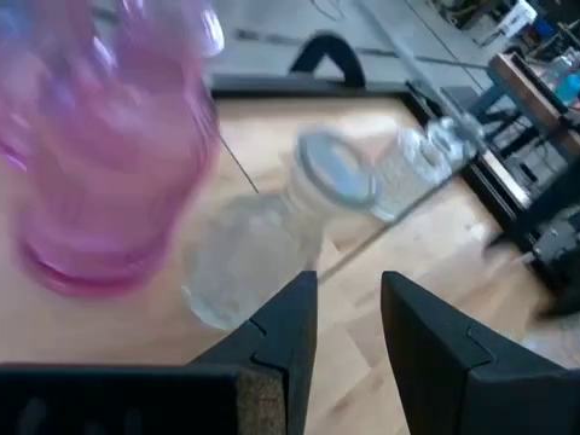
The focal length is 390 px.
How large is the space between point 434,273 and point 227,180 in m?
0.237

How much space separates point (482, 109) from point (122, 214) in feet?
5.491

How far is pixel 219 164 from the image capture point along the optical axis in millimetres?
339

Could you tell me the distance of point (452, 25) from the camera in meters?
4.867

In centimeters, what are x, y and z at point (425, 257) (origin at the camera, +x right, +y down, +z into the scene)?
(14.8, 4.4, 41.6)

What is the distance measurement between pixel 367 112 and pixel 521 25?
6220mm

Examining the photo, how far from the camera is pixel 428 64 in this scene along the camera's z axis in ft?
11.965

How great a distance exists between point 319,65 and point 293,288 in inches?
19.54

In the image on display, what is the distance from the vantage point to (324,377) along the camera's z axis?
0.895 ft

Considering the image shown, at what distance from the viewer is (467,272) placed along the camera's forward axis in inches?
17.38

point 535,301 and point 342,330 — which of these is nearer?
point 342,330

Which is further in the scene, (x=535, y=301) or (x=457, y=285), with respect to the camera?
(x=535, y=301)

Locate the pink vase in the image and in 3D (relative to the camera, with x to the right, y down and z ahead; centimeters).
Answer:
(111, 133), at (-6.1, -2.9, 14.0)

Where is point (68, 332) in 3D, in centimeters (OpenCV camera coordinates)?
(-9.4, 4.9, 17.3)

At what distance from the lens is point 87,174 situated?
0.489ft

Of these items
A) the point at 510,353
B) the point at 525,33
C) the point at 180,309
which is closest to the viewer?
the point at 510,353

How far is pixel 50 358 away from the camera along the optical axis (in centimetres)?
16.5

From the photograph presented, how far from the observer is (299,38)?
8.718ft
